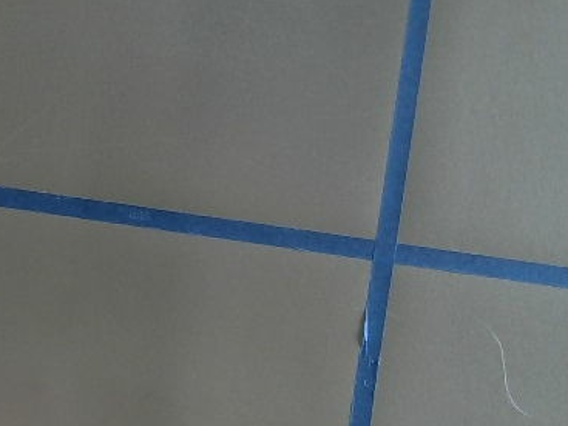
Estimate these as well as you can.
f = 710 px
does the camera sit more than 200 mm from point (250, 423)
Yep
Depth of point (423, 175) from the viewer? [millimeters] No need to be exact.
364 mm
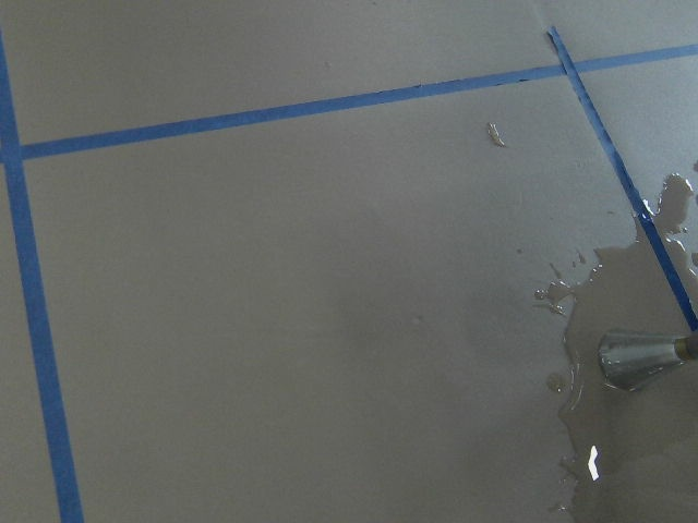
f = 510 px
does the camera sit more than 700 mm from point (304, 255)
Nope
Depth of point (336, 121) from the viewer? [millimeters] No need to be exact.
347 mm
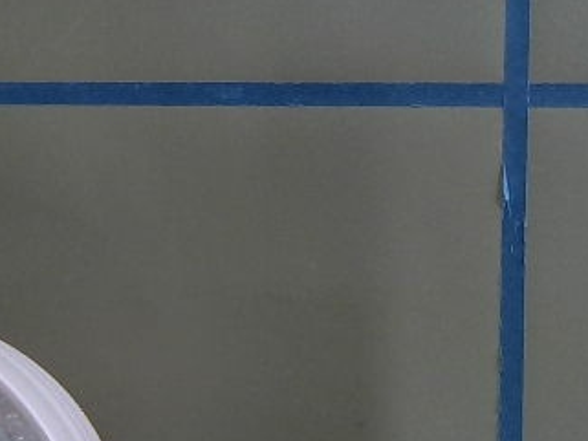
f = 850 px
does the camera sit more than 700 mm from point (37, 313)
Nope
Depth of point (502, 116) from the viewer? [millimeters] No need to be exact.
348 mm
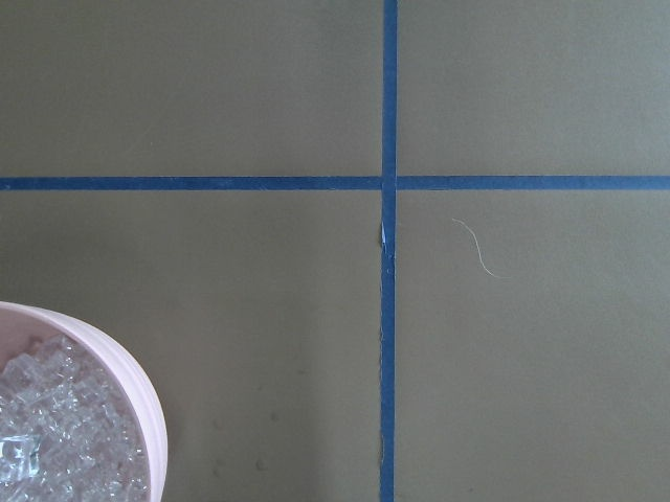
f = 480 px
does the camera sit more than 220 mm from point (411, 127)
Yep
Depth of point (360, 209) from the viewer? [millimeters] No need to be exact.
358 mm
